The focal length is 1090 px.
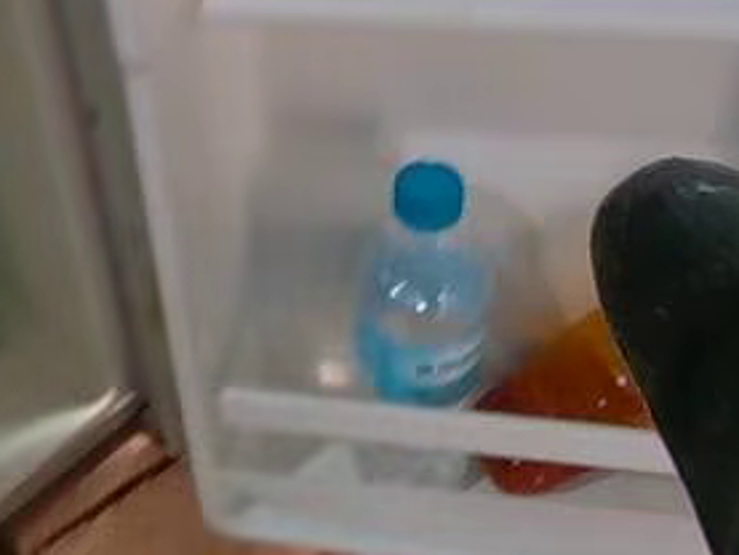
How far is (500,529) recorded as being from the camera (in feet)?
1.811

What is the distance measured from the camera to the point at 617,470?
52.3 cm

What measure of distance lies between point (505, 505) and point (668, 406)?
454mm

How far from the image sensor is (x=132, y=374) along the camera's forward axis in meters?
0.698

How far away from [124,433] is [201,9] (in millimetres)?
421

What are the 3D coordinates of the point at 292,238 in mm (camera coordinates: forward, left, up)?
(539, 39, 19)

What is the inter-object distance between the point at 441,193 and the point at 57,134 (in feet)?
0.676

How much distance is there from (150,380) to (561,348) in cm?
26.5

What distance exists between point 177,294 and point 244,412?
3.51 inches

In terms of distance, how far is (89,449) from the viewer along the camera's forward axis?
2.341 ft

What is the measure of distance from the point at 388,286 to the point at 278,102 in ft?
0.313

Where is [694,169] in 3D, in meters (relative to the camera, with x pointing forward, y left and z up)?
(0.097, -0.027, 0.009)

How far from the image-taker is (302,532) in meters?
0.584

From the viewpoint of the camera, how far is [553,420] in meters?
0.513

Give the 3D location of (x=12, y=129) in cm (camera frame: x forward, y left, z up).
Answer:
(56.6, 19.2, 7.9)

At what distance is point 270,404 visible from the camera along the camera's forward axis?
517 millimetres

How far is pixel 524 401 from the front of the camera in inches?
22.57

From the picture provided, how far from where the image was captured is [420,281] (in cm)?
48.9
